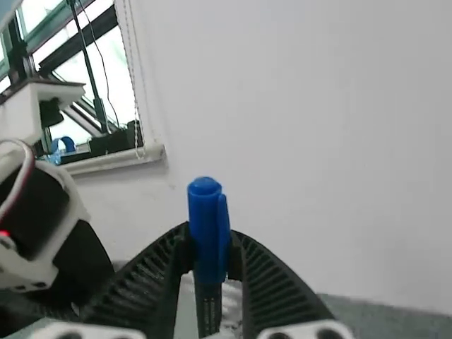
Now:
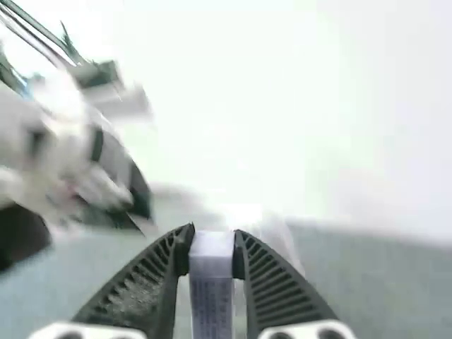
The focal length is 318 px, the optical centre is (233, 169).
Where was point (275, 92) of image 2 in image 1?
[304, 140]
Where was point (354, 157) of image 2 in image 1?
[409, 219]
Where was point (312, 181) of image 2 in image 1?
[353, 248]
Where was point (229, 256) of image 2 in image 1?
moved
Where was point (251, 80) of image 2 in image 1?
[274, 127]
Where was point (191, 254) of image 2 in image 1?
moved
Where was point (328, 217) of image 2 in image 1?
[377, 297]
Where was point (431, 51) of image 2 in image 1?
out of view
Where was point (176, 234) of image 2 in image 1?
on the gripper
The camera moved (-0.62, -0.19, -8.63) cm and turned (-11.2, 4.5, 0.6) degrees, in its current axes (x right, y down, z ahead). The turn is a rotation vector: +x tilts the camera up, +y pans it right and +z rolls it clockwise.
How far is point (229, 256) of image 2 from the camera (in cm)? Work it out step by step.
Same point in image 1: it moved, so can't triangulate
Depth by eye ≈ 11.5 cm
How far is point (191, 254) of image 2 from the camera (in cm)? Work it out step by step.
Same point in image 1: it moved, so can't triangulate
Depth by eye ≈ 11.5 cm
